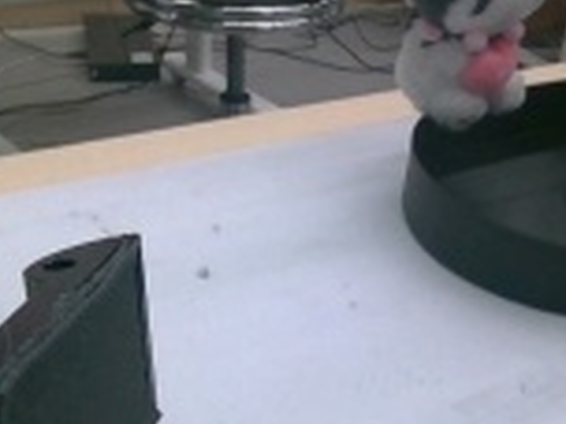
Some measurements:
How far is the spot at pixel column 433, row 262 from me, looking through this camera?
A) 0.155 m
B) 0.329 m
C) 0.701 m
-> B) 0.329 m
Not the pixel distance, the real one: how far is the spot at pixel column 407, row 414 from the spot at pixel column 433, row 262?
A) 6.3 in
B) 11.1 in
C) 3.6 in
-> C) 3.6 in
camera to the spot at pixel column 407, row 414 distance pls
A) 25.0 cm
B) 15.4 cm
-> A) 25.0 cm
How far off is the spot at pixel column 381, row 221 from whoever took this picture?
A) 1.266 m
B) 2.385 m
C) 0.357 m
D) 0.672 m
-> C) 0.357 m
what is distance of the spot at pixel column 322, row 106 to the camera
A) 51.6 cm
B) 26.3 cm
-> A) 51.6 cm
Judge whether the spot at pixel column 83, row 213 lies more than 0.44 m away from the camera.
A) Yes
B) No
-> B) No
